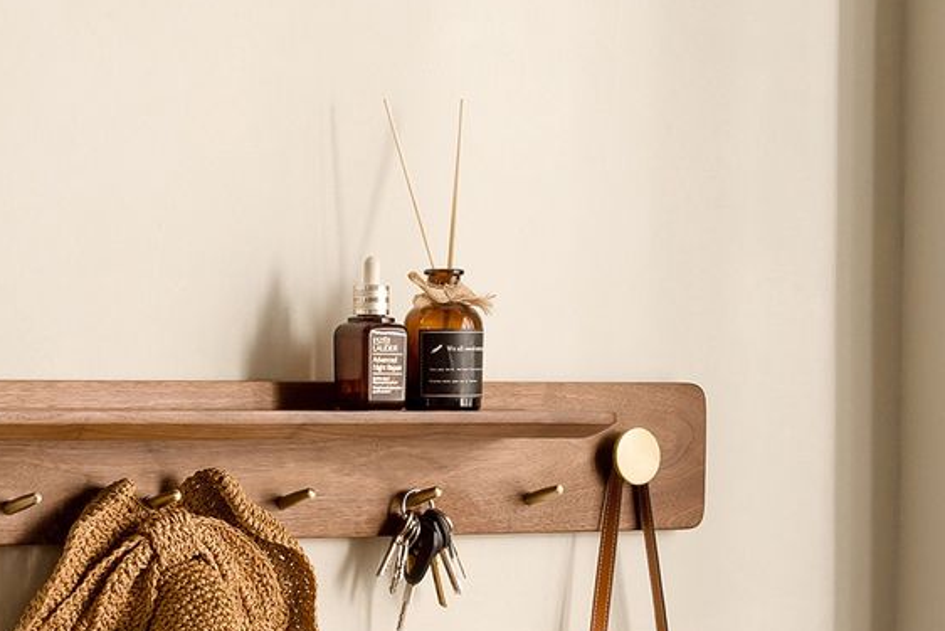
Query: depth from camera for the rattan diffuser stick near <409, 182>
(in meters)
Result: 1.91 meters
